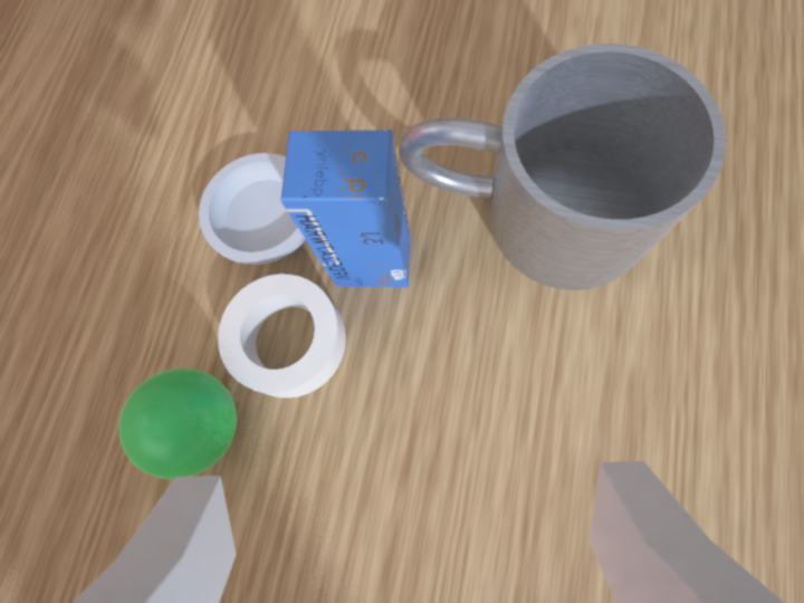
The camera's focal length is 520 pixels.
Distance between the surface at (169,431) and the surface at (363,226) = 10.1 cm
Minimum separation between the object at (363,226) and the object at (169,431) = 6.3 cm
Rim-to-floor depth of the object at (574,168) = 6.2 cm
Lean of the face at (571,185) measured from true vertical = 90°
